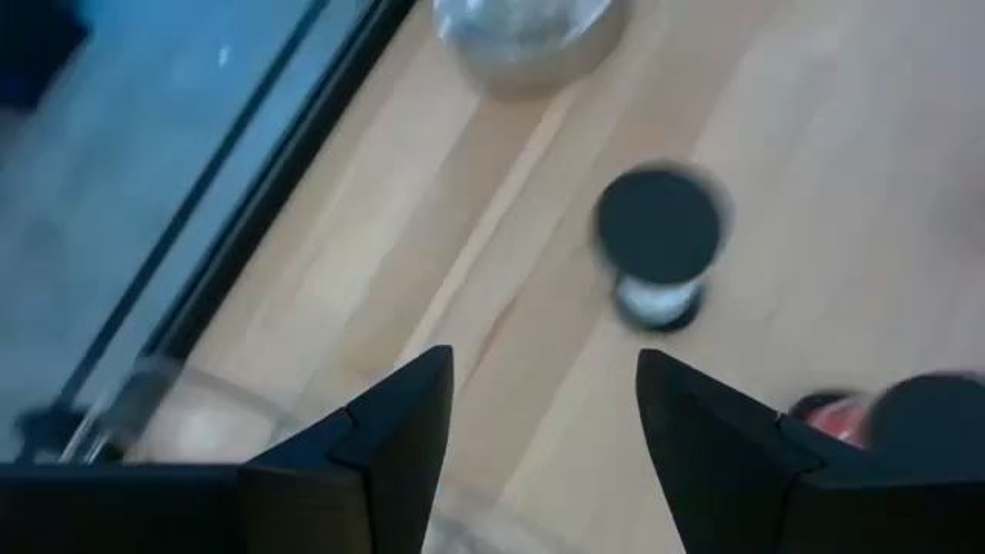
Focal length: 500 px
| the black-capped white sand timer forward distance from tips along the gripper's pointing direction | 7 cm |
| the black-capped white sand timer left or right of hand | right |
